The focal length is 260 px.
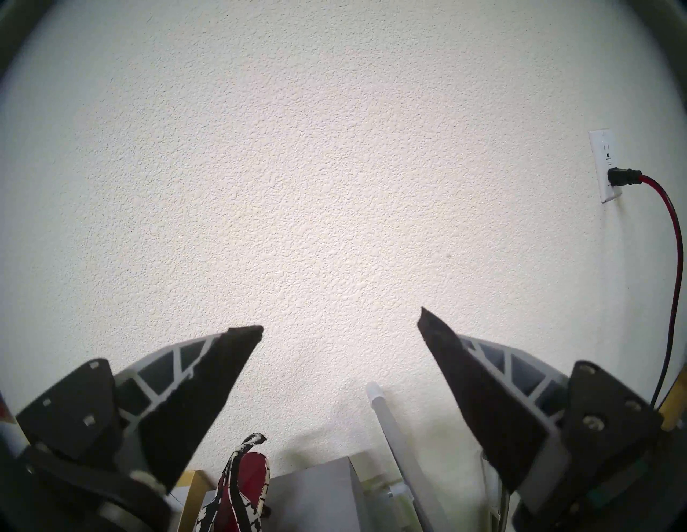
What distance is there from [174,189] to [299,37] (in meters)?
0.212

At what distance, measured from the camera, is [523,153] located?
306 millimetres

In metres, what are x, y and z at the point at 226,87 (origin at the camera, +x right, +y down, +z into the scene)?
(-0.119, -0.182, 0.249)

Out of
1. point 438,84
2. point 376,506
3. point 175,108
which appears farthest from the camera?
point 376,506

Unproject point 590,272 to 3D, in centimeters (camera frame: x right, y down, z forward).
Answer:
(39.5, 1.8, 34.8)

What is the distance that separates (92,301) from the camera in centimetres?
25.7

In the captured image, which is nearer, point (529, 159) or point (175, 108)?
point (175, 108)

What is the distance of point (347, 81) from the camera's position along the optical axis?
0.873ft

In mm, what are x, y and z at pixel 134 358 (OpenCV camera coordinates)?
(-241, 114, 271)

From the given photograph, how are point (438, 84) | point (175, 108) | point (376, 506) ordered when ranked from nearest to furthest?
point (175, 108) → point (438, 84) → point (376, 506)

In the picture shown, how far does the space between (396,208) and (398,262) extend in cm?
6.1

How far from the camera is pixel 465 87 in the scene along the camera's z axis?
0.284m

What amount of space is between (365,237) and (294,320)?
12.3 centimetres

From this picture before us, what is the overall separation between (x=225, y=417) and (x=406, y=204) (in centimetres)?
33.5

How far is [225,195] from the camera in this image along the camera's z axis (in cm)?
26.5

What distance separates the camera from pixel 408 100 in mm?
278

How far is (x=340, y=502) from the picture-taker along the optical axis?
21.0 cm

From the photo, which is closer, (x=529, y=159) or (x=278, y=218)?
(x=278, y=218)

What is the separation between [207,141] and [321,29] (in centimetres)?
17.6

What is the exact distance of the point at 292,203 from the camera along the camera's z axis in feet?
0.905

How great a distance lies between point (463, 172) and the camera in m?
0.298

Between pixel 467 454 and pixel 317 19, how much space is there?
626 mm

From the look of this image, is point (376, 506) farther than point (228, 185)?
Yes
